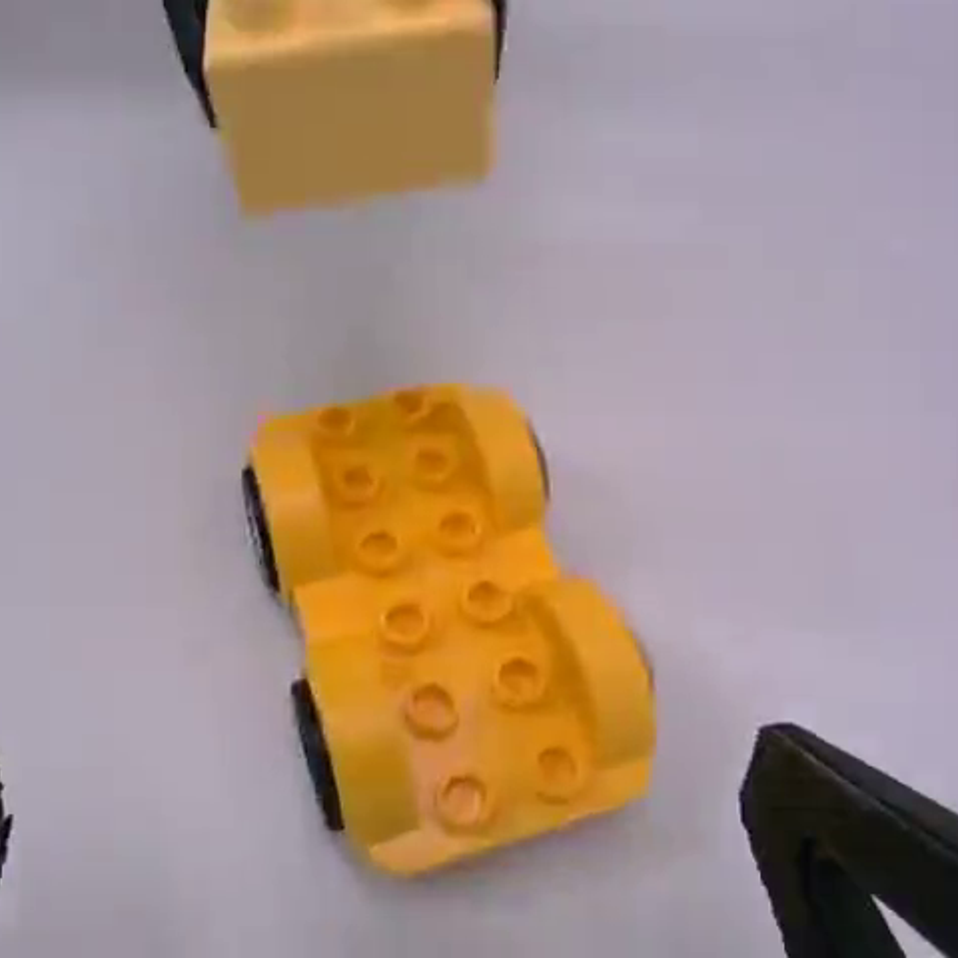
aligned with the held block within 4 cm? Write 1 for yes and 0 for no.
0
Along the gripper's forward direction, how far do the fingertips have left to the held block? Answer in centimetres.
It's 2.8 cm.
